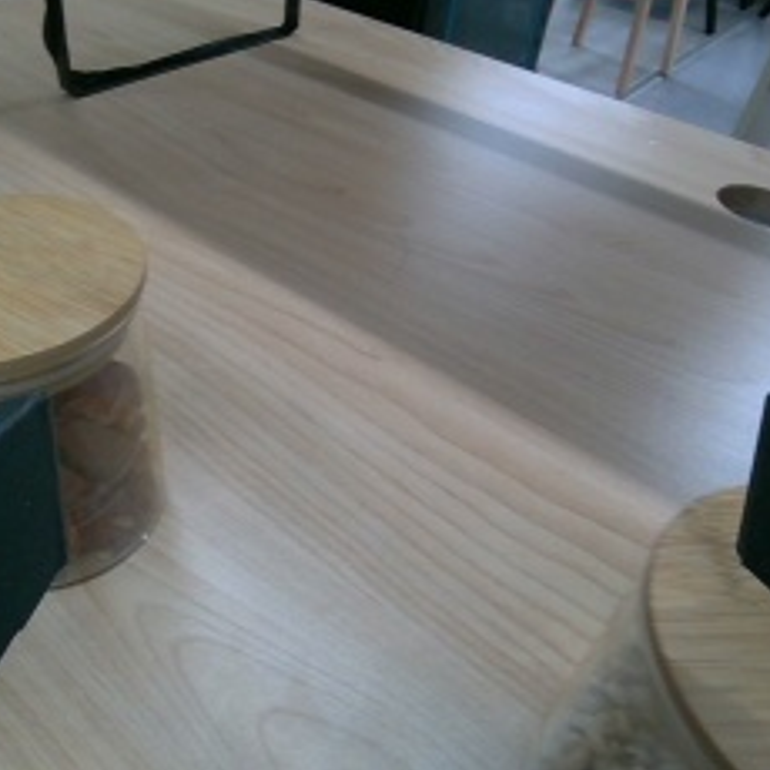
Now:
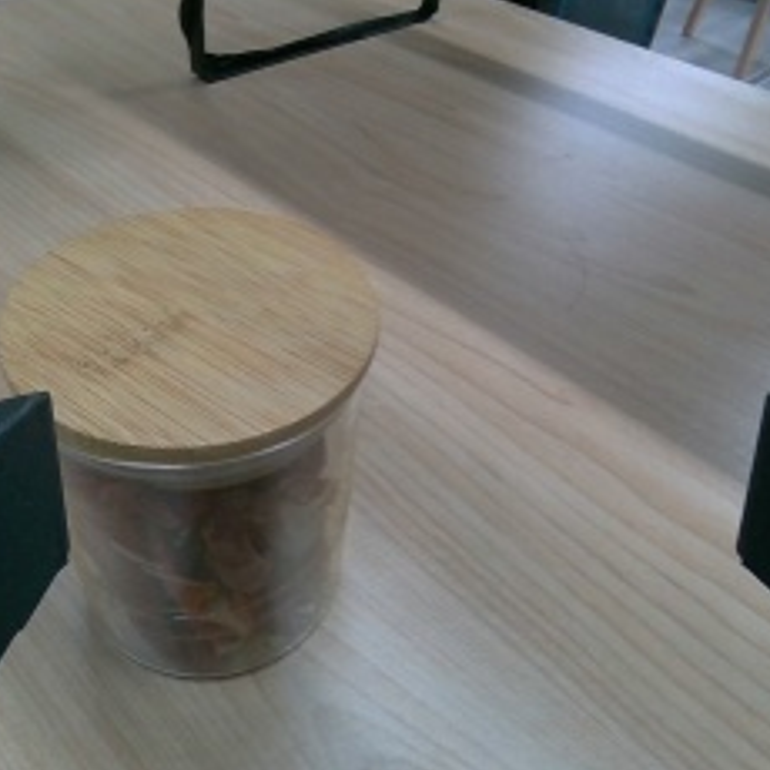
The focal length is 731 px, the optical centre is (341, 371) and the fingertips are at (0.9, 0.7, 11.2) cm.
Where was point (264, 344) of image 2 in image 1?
[47, 292]
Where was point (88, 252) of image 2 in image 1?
out of view
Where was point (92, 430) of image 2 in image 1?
out of view
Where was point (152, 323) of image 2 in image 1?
out of view
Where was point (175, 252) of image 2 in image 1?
out of view
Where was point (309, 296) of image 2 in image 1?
[91, 256]
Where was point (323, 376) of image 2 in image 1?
[91, 312]
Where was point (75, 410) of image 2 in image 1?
out of view
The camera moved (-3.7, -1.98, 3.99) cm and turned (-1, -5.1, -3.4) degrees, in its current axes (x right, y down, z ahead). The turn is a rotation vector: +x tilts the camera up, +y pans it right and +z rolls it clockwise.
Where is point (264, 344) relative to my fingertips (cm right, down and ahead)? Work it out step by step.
In image 1: (47, 292)
Lens distortion: small
Without the rotation = (47, 292) rotated by (1, 5.1, 3.4) degrees = (125, 267)
Shift in x = 125 - 264 = -139 px
Pixels from centre = 125 - 341 = -216 px
Depth = (focal length * move right - pixels from centre * move ahead) / shift = (731 * (-3.7) - (-216) * 3.99) / (-139) = (-2704.7 - (-861.84)) / (-139) = -1842.86 / (-139) = 13.3 cm
Right of the camera = (x - centre x) * depth / focal length = (264 - 341) * 13.3 / 731 = -1.4 cm
Down from the camera = (y - centre y) * depth / focal length = (344 - 371) * 13.3 / 731 = -0.5 cm
From the fingertips = (right, down, depth) - fingertips = (-1.4, -0.5, 13.3) - (0.9, 0.7, 11.2) = (-2.3, -1.2, 2.1) cm
Is that point where the fingertips would close? no
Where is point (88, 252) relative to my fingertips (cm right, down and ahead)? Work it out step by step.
In image 1: out of view, so can't triangulate
Estimated depth: about 15.7 cm
Right of the camera = (x - centre x) * depth / focal length = (88 - 341) * 15.7 / 731 = -5.4 cm
Down from the camera = (y - centre y) * depth / focal length = (252 - 371) * 15.7 / 731 = -2.6 cm
From the fingertips = (right, down, depth) - fingertips = (-5.4, -2.6, 15.7) - (0.9, 0.7, 11.2) = (-6.3, -3.3, 4.5) cm
Is that point where the fingertips would close? no
